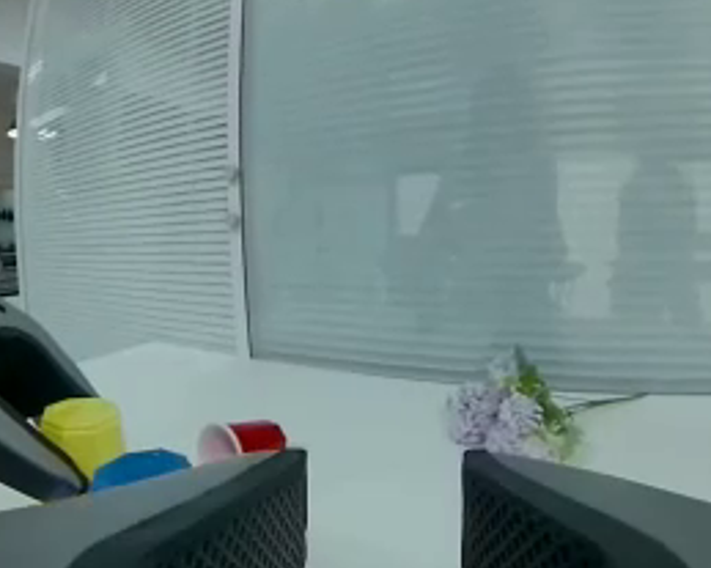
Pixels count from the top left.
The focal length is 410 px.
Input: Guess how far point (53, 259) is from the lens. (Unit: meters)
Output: Somewhere near 1.18 meters.
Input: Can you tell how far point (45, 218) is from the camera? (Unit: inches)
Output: Somewhere near 47 inches.
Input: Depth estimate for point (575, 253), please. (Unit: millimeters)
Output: I'd say 553 millimeters.
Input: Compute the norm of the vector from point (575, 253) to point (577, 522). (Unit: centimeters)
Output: 57 centimeters
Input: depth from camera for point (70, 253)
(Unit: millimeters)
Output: About 1125 millimeters.
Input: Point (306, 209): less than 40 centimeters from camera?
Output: No.
